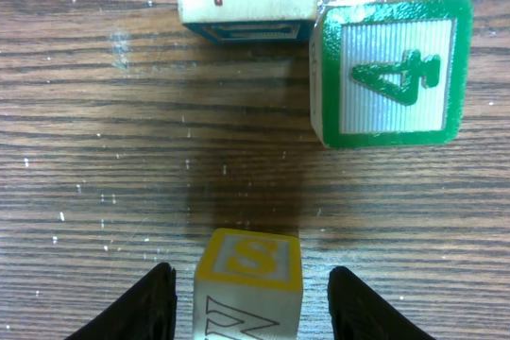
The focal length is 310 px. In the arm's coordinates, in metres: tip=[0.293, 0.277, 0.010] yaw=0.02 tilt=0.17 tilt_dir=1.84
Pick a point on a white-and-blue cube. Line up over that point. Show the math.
White-and-blue cube: pixel (247, 14)
Spot straight below the gripper: (259, 281)
Offset right in the image ≈ -0.002 m
Offset up in the image ≈ 0.073 m
Image right, in the arm's axes = (cos(yaw), sin(yaw)) = (cos(0.02), sin(0.02)) = (1.000, 0.020)
Image up, in the arm's axes = (-sin(yaw), cos(yaw)) = (-0.020, 1.000)
Move = offset right × image right + offset up × image up = -0.002 × (1.000, 0.020) + 0.073 × (-0.020, 1.000) = (-0.003, 0.073) m
New position = tip + move = (0.293, 0.277) + (-0.003, 0.073) = (0.290, 0.350) m
Distance to move = √((-0.003)² + 0.073²) = 0.073 m
Lined up already (within 0.02 m)? 0.073 ≥ 0.02, so no
